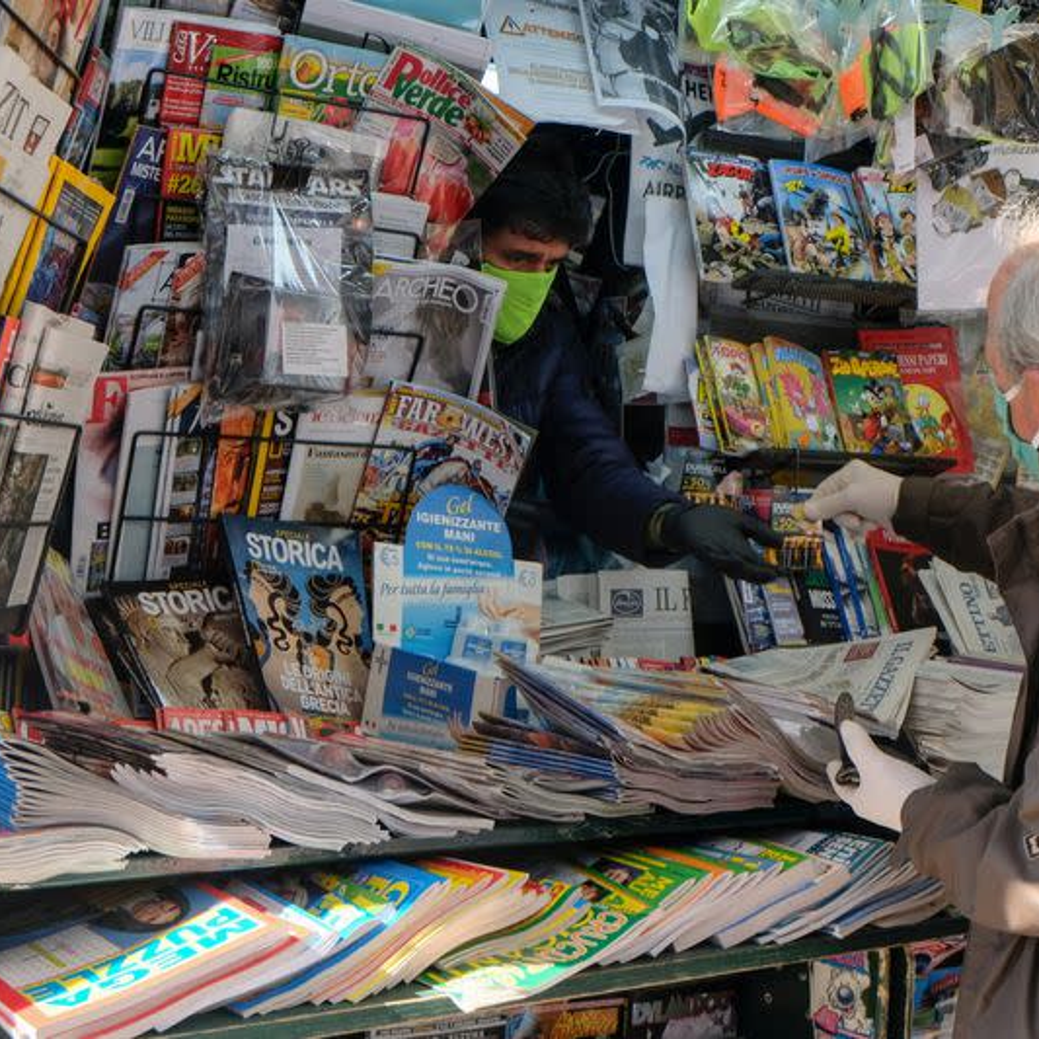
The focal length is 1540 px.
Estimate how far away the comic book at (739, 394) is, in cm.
323.2
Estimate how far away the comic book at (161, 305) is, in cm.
243.4
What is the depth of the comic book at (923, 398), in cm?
349.8
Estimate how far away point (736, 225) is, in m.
3.24
